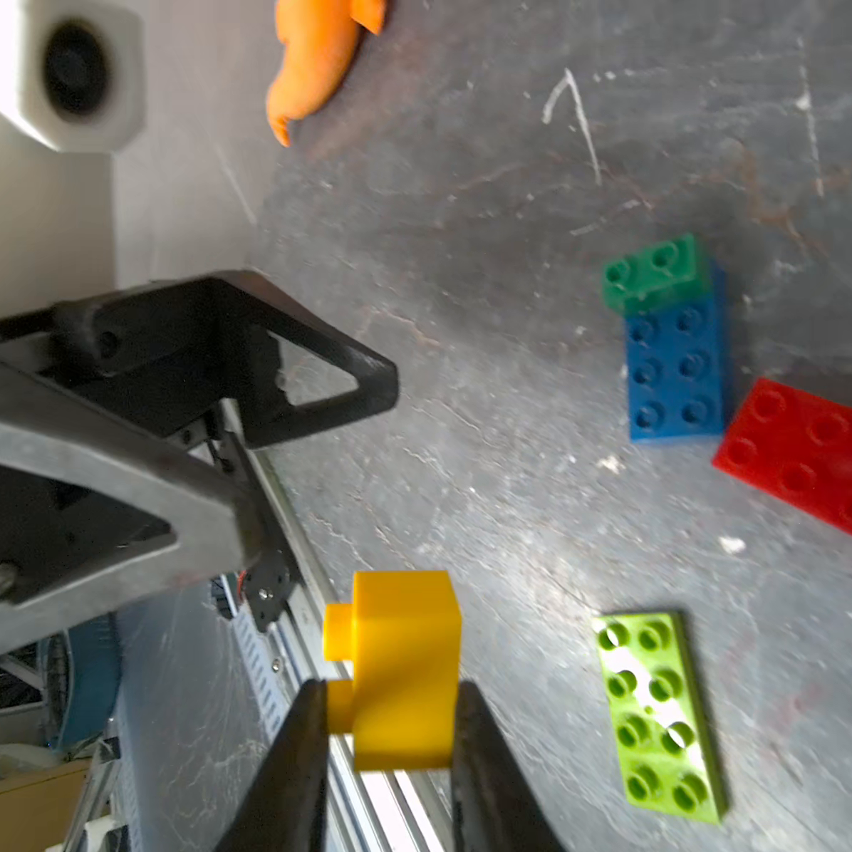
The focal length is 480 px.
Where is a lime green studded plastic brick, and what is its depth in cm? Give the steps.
Pixel: (667, 755)
Edges: (613, 729), (702, 712)
Size in the image = √((702 − 613)² + (729 − 712)²) = 91 px
Physical size ≈ 3.3 cm
Distance = focal length × physical size ÷ size in the image = 480 × 3.3 ÷ 91 = 17.4 cm
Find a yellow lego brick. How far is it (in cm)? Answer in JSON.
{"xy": [396, 630], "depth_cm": 8.4}
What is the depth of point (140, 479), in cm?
9.3
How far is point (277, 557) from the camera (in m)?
0.40
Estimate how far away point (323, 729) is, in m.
0.08
